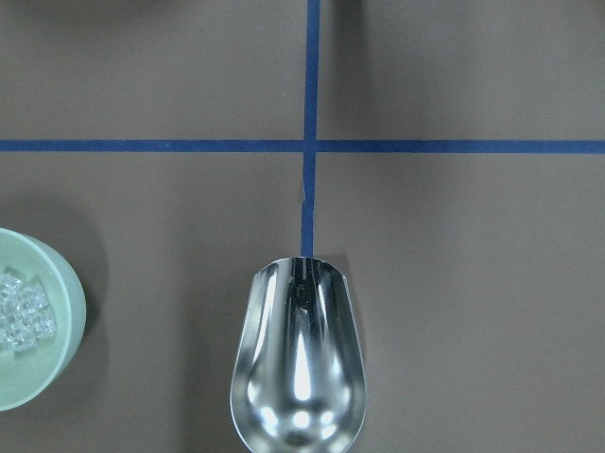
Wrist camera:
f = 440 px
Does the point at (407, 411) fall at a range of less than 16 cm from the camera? No.
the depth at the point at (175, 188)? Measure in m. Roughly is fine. About 0.36 m.
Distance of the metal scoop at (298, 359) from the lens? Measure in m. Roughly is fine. About 0.32 m.
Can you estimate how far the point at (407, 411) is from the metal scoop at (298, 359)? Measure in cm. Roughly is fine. About 10 cm.
